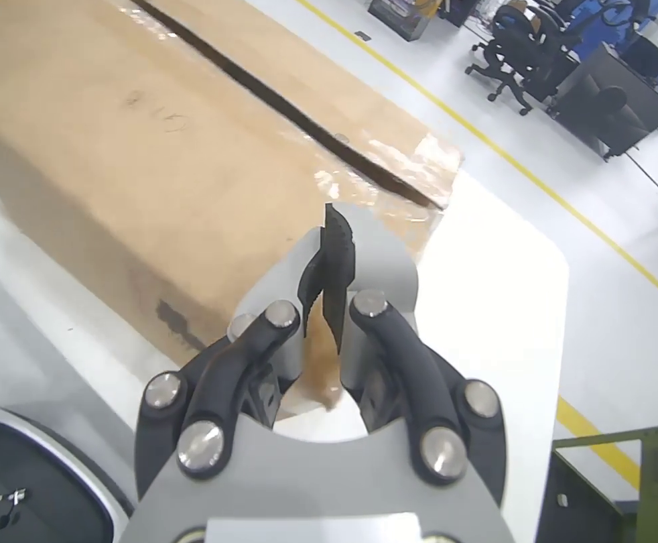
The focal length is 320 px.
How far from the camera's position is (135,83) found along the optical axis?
0.506 feet

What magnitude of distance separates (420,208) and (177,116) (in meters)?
0.141

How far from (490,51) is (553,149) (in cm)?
101.1

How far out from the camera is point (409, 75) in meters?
2.133

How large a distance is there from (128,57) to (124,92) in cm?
2.9

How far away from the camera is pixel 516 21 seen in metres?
2.662

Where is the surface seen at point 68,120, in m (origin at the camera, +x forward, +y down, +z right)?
(0.137, -0.069, -0.122)

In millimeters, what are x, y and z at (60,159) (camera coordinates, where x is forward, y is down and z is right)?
(130, -48, -118)

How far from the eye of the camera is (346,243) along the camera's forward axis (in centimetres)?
10.3

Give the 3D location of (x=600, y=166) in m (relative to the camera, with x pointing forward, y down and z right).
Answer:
(2.763, -0.936, 2.488)

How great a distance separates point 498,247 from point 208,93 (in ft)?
1.587

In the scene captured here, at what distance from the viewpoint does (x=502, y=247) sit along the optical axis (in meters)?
0.514

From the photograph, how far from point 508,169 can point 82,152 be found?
235.4 centimetres

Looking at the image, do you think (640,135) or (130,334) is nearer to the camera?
(130,334)

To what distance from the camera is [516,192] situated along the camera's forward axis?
6.298ft

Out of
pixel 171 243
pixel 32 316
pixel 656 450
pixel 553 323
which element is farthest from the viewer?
pixel 656 450

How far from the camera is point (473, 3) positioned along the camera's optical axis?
3.114 meters

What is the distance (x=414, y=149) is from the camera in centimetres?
20.7

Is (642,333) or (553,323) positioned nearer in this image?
(553,323)

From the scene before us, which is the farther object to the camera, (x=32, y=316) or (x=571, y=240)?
(x=571, y=240)

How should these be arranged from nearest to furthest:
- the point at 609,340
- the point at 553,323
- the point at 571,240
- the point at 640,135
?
the point at 553,323 < the point at 609,340 < the point at 571,240 < the point at 640,135

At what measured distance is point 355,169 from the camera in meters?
0.182

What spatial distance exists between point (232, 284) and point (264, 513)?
0.090 m
